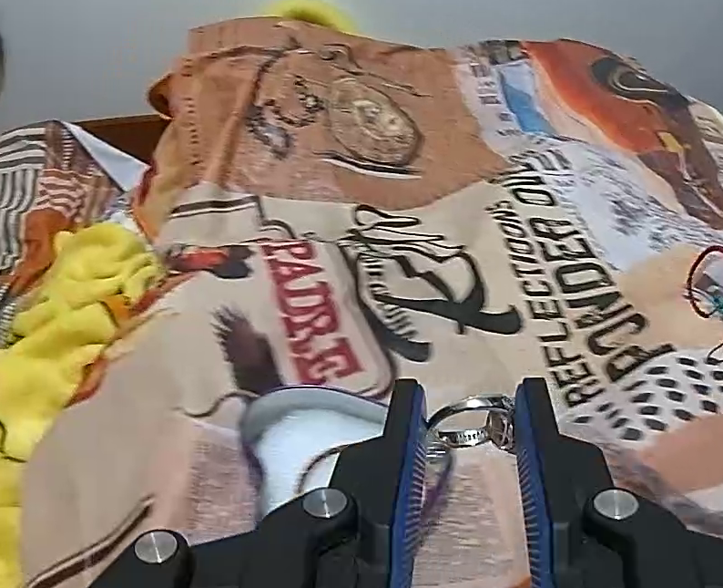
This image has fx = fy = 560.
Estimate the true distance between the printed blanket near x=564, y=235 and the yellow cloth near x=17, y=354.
About 448 mm.
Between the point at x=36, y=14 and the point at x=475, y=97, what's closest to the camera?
The point at x=475, y=97.
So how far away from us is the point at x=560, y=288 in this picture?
About 370 mm.
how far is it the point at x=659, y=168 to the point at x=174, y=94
About 602 mm.
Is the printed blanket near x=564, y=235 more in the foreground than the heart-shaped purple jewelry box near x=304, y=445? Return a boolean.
False
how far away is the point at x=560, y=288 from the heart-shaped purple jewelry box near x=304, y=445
About 211 mm.
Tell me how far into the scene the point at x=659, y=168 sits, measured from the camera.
About 626 mm.
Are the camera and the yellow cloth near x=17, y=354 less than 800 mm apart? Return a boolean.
True
